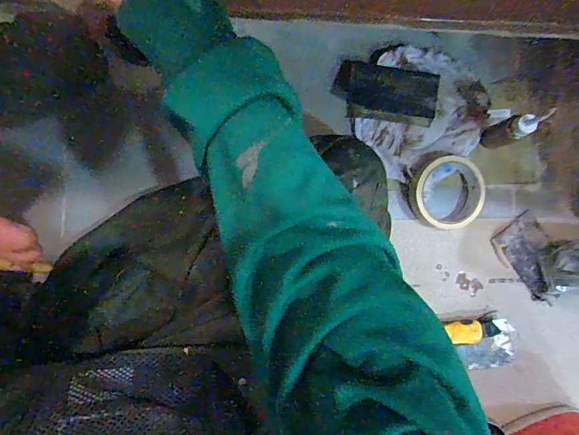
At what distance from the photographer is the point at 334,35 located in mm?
547

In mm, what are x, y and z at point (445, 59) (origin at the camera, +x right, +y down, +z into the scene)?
(209, -212, 547)

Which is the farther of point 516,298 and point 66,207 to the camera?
point 516,298

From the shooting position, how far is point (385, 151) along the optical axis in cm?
54.8

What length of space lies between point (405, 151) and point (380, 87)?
9.1 centimetres

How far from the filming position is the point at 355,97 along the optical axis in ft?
1.813

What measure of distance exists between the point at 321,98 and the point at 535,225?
1.127 feet

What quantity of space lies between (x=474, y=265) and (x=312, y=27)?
39.7 cm

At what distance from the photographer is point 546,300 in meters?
0.572

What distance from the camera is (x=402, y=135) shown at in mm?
544

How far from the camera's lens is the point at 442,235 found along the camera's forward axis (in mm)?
565

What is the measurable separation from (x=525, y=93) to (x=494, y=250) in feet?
0.716

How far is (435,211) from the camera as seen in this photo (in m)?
0.562

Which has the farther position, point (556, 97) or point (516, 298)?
point (516, 298)

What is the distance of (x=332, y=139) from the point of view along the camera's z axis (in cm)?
45.1

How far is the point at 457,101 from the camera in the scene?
0.553 m

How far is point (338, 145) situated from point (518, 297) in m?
0.370

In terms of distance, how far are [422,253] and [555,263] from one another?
17.1 centimetres

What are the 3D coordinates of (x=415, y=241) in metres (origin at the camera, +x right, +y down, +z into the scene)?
(0.177, 0.034, 0.570)

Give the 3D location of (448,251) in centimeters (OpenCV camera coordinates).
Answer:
(22.2, 4.7, 56.9)
